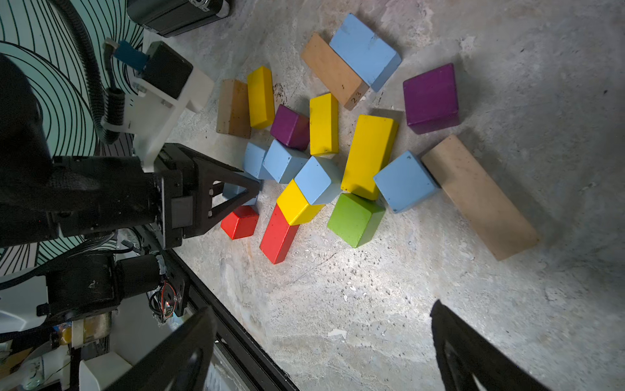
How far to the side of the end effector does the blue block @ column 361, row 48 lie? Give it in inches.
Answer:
1.3 to the right
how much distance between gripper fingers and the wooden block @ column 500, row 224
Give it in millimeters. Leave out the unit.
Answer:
118
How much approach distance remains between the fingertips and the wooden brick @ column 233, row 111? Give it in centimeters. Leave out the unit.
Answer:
20.7
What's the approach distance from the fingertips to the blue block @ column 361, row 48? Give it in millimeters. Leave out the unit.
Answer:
148
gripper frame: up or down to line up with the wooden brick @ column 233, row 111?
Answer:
up
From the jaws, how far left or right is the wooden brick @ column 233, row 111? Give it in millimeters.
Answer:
102 to the left
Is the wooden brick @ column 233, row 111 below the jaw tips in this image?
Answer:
no
